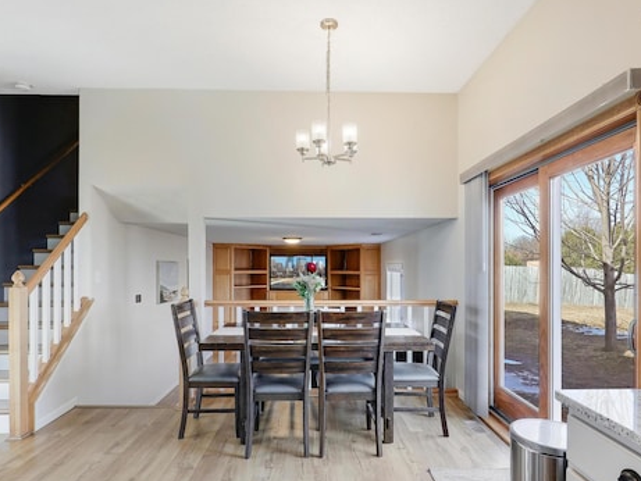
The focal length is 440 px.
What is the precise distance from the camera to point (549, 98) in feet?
8.99

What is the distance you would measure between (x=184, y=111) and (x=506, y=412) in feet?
13.1

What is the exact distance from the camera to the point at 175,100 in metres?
4.42

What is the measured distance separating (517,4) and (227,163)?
2774 mm

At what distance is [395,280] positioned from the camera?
6.99 meters

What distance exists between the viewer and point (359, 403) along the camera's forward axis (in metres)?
4.11

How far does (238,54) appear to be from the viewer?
3656mm

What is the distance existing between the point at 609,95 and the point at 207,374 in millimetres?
3061

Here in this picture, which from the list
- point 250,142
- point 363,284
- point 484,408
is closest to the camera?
point 484,408

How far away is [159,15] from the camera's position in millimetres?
3098

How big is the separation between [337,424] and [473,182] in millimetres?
2382

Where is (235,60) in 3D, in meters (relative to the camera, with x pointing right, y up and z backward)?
(-0.70, 1.49, -3.76)

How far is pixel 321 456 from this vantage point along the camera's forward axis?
9.75 ft

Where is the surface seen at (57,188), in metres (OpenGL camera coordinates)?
(-3.21, 0.63, -5.50)

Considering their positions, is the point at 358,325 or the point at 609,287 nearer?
the point at 609,287

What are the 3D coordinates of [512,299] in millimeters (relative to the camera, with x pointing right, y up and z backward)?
(1566, -485, -3574)

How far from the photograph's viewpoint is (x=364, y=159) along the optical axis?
4422 millimetres

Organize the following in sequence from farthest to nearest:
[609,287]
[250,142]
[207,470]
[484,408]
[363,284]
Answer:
[363,284] > [250,142] > [484,408] > [207,470] > [609,287]

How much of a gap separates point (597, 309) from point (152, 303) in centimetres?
492

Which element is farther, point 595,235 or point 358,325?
point 358,325

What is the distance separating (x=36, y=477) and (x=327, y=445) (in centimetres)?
188

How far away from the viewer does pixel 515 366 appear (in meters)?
3.48

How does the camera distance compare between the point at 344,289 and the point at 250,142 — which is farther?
the point at 344,289
